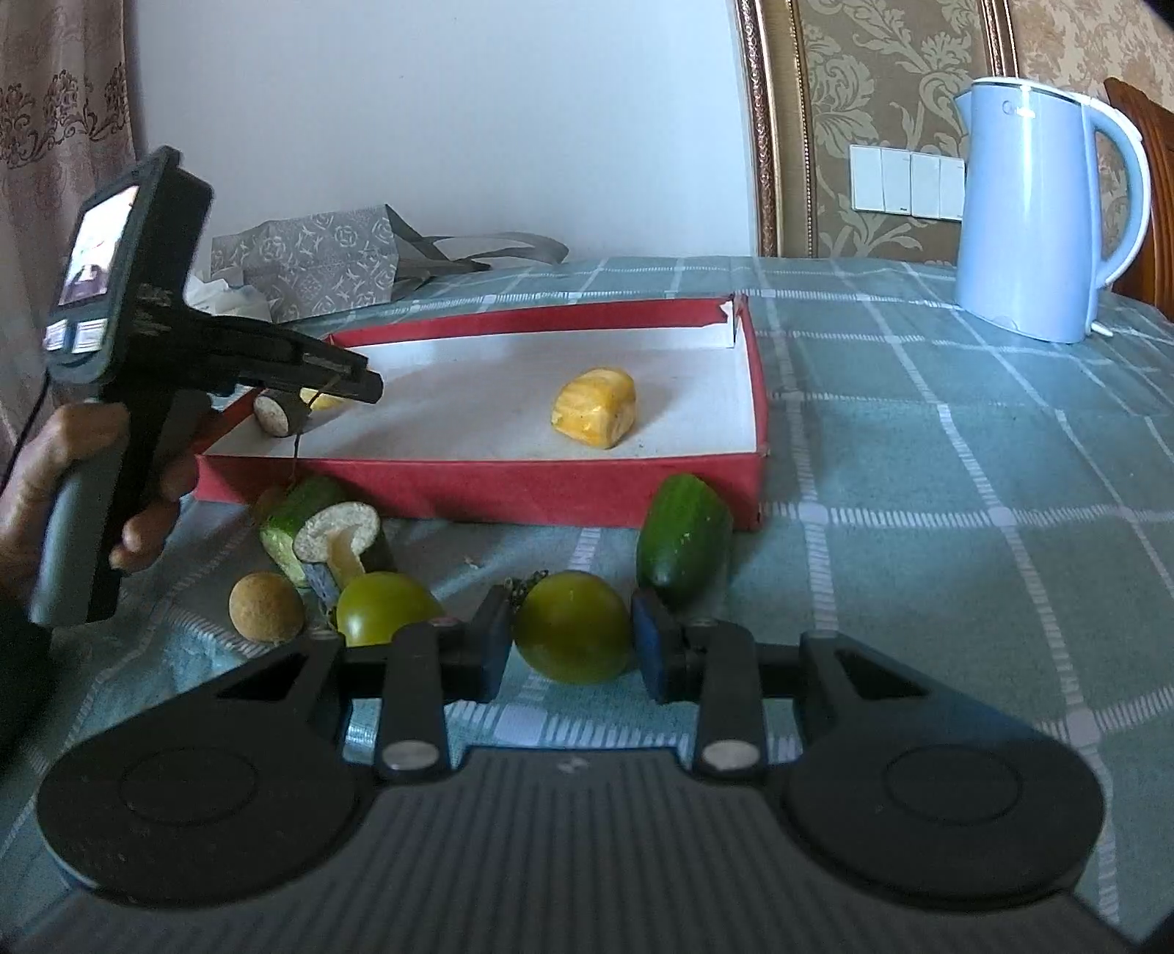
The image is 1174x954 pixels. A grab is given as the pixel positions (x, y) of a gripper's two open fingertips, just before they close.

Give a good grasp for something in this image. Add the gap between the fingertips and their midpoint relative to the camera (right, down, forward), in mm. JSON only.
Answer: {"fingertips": [[534, 429], [657, 415]], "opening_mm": 63, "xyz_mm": [14, -22, 279]}

